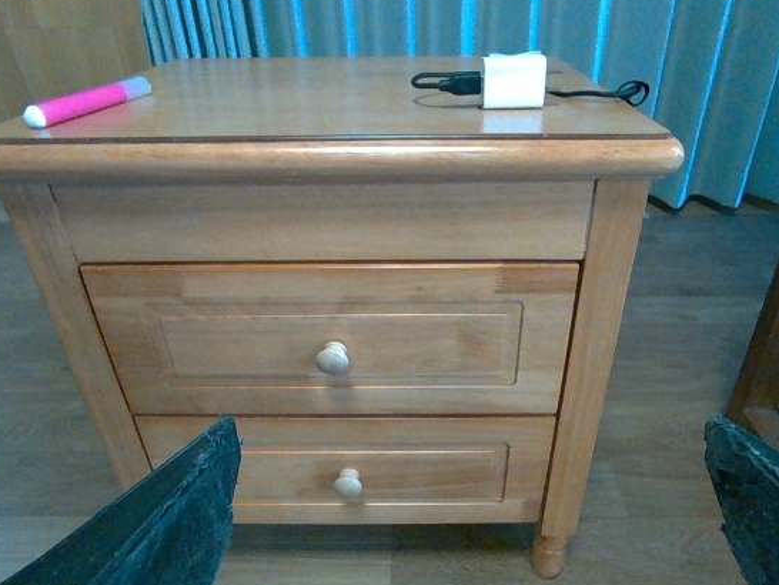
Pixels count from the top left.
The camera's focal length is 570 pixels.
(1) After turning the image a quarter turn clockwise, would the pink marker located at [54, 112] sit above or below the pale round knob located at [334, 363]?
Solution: above
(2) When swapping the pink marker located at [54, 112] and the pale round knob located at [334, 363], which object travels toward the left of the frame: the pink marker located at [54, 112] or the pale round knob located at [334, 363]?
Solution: the pale round knob
